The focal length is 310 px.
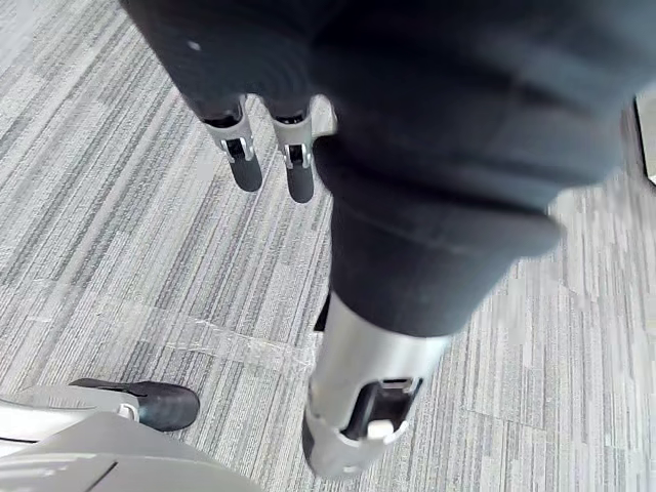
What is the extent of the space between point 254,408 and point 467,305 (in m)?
0.578

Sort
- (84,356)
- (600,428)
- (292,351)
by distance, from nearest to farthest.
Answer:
(84,356) → (292,351) → (600,428)

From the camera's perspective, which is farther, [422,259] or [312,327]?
[312,327]

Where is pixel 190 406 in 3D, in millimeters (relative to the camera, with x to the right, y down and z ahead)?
(-237, 239, 497)

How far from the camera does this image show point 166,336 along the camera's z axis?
518mm

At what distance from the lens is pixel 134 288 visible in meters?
0.515

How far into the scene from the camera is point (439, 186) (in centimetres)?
5.0

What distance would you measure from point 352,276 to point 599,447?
139.2 centimetres

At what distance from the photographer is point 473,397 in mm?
795

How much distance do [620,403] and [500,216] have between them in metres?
1.547

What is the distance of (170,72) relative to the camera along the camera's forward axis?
71mm

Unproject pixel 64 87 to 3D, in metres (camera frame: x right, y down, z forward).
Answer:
(-0.483, -0.295, 0.544)

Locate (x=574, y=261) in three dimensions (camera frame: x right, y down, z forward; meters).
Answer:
(0.872, 0.023, 1.170)

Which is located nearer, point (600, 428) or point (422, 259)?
point (422, 259)

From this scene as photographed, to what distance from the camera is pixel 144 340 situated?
1.655 ft

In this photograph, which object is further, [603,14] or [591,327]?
[591,327]

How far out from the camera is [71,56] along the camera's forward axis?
0.562 meters

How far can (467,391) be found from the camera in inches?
31.21

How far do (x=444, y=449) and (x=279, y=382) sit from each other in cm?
42.7

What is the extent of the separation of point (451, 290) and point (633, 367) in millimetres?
1659

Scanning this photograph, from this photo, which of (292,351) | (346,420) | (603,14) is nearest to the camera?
(603,14)

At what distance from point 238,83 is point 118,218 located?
22.89 inches

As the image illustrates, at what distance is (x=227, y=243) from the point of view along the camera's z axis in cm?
59.5
